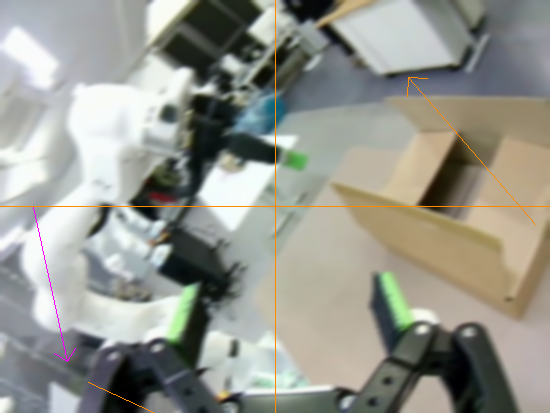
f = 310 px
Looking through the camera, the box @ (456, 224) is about 0.3 meters away.
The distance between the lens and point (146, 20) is 3.6 meters.
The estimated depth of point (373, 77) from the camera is 2.9 meters.
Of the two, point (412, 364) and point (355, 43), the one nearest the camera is point (412, 364).
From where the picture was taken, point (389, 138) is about 2.2 meters away.
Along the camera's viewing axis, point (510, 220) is 0.4 meters out.
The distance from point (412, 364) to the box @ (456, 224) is 0.3 meters.
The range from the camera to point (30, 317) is 3.0 meters.
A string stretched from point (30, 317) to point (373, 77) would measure 5.0 meters.
